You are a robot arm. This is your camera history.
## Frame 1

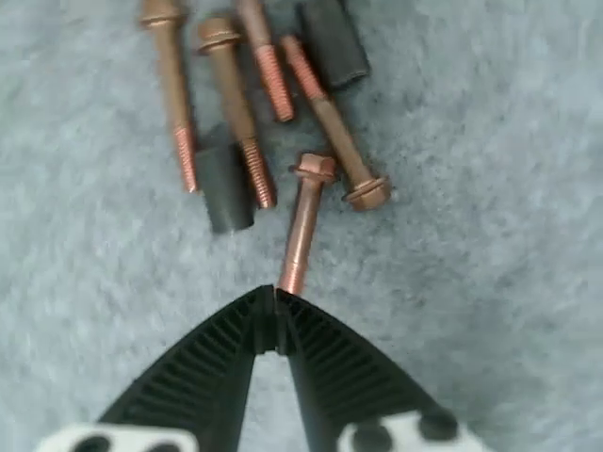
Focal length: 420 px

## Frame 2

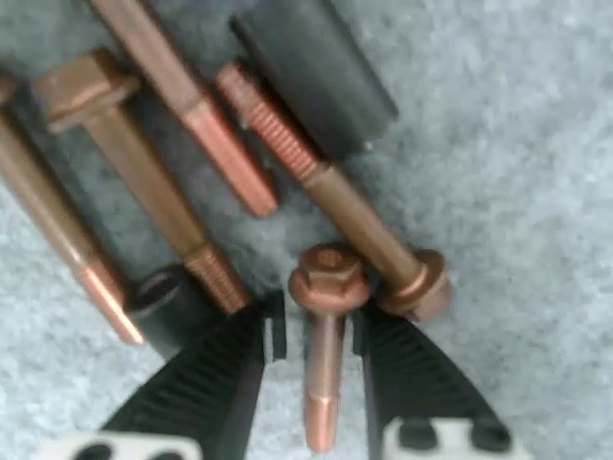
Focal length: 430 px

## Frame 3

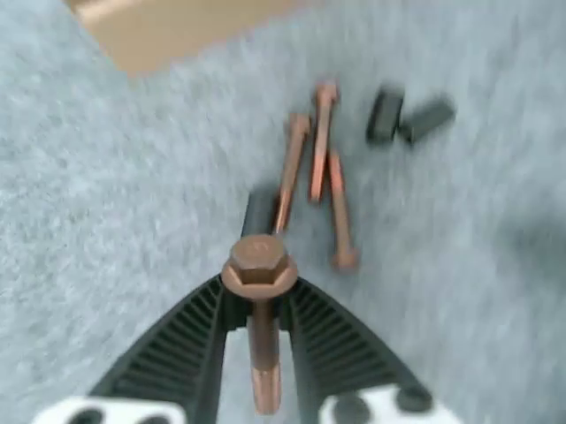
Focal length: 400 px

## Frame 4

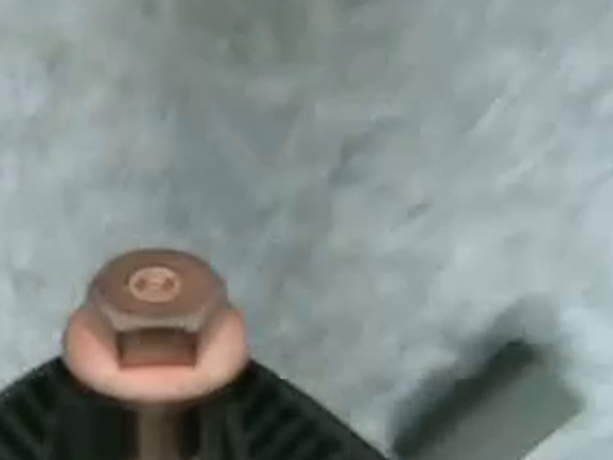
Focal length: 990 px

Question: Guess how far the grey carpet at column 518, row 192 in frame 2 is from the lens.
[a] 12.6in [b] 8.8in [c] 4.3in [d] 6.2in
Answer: c

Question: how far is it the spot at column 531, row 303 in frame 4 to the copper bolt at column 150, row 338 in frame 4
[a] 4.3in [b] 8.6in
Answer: a

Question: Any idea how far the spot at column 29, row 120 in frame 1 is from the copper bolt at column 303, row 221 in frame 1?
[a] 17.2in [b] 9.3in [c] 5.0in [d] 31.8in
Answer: c

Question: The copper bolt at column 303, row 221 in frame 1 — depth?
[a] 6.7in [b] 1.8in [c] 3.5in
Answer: a

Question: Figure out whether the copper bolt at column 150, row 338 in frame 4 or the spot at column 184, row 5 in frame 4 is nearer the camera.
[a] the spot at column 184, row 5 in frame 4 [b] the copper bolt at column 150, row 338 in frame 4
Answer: b

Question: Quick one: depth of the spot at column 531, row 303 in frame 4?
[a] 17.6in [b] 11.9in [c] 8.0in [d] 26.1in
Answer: c

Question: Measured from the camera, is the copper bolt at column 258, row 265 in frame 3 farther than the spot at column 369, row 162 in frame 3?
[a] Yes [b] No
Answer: b

